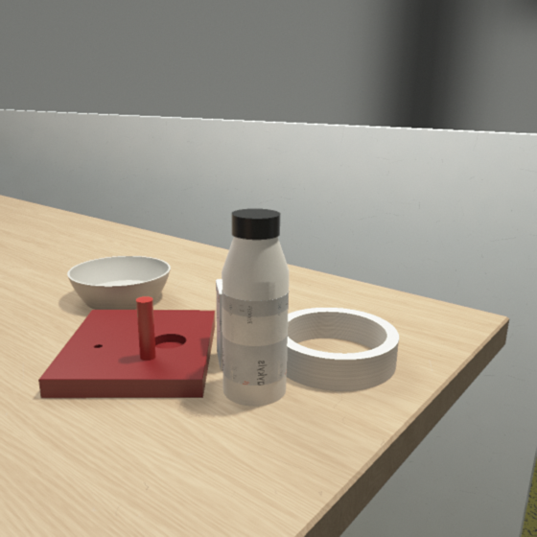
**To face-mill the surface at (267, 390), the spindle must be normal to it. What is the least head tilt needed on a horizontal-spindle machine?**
Approx. 0 deg

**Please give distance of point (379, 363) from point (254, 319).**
Approx. 0.099 m

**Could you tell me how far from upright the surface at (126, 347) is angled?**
Approx. 90 deg

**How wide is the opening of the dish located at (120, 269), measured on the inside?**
Approx. 0.092 m

